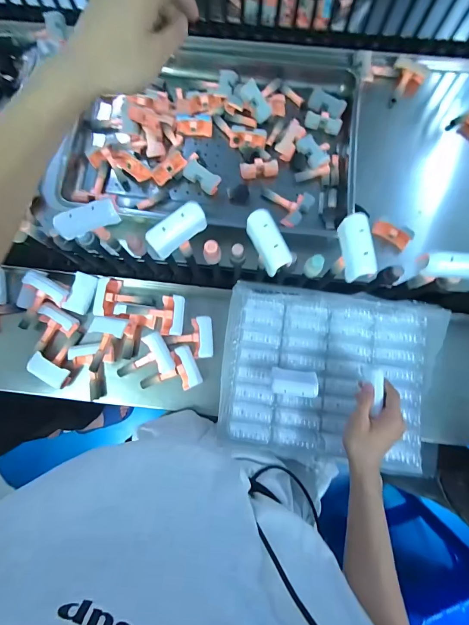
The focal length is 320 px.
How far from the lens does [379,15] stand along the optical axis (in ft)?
2.304

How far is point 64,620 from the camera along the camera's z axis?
0.186 m

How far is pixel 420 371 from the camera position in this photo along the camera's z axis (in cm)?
55.1

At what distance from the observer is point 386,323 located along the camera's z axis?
57.2 cm

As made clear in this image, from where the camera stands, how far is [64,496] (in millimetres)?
256

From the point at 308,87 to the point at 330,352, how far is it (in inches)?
23.60

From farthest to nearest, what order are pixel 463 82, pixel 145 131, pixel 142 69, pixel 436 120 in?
pixel 436 120 > pixel 463 82 > pixel 145 131 > pixel 142 69

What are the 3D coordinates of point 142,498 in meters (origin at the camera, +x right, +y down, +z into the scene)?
(-0.088, 0.178, 0.309)

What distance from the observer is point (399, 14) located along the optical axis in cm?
69.7

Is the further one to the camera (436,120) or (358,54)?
(436,120)

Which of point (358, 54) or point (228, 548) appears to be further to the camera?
point (358, 54)

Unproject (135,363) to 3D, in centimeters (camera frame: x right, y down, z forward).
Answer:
(-18.4, 9.4, 60.0)

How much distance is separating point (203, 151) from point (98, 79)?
0.472 metres

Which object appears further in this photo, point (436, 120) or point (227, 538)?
point (436, 120)

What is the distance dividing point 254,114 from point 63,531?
76.2 cm

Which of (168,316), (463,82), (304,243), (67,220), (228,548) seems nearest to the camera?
(228,548)

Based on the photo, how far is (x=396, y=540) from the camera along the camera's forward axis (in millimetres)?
1270

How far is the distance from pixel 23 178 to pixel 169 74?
638 mm

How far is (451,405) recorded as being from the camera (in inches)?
29.18

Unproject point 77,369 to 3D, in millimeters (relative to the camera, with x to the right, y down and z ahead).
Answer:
(-301, 109, 618)

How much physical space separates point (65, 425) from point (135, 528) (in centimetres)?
118.4

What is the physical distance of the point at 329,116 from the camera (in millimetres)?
712

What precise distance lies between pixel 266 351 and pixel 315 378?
0.095 meters
